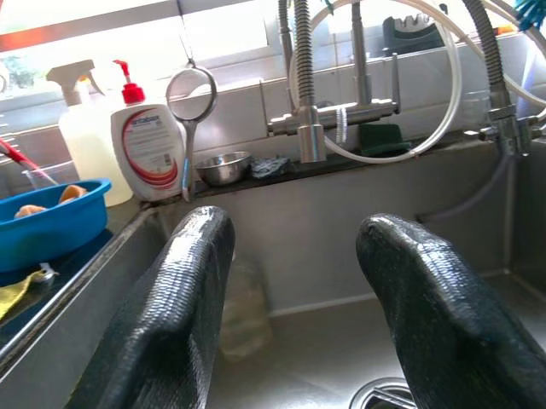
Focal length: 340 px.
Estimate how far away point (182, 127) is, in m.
0.501
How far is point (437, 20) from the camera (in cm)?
43.7
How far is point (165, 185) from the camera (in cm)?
48.5
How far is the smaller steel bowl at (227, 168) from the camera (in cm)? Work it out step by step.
True size ≈ 7.6 cm
Endpoints: (199, 175), (250, 163)
Apparent size = sqrt((250 - 199)^2 + (175 - 163)^2) = 52 px
Distance from the camera = focal length * true size / apparent size = 340 * 7.6 / 52 = 49.7 cm
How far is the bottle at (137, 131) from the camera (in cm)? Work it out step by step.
True size ≈ 9.6 cm
Endpoints: (112, 131), (183, 131)
Apparent size = 183 - 112 = 71 px
Distance from the camera = focal length * true size / apparent size = 340 * 9.6 / 71 = 46.0 cm
